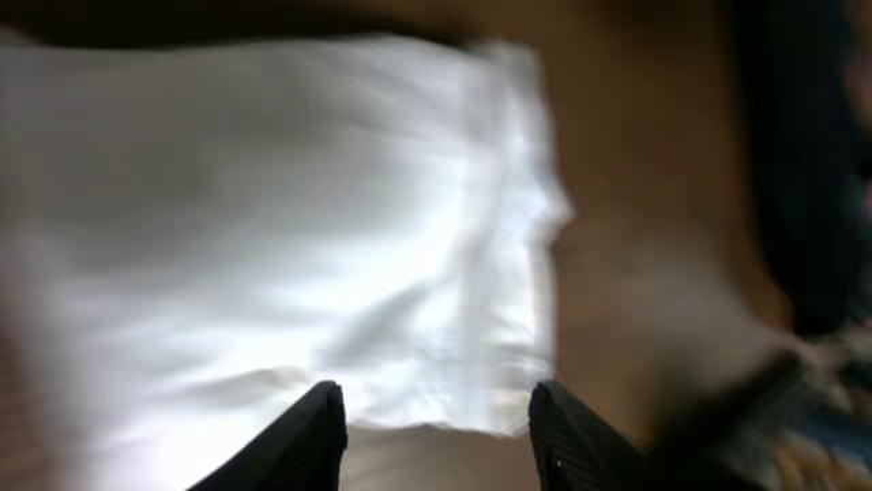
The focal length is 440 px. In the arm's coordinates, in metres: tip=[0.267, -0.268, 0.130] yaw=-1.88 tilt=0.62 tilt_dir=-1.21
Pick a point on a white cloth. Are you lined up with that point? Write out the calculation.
White cloth: at (262, 251)
Going straight down, the gripper lands at: (296, 292)
Offset right in the picture ≈ -0.015 m
Offset up in the picture ≈ 0.021 m
Picture right, in the arm's axes = (cos(yaw), sin(yaw)) = (cos(-1.88), sin(-1.88)) = (-0.304, -0.953)
Picture up, in the arm's axes = (-sin(yaw), cos(yaw)) = (0.953, -0.304)
Move = offset right × picture right + offset up × picture up = -0.015 × (-0.304, -0.953) + 0.021 × (0.953, -0.304) = (0.025, 0.008) m
Target = tip + move = (0.267, -0.268) + (0.025, 0.008) = (0.292, -0.260) m
Distance to move = √(0.025² + 0.008²) = 0.026 m
Lined up (within 0.02 m)? 0.026 ≥ 0.02, so no
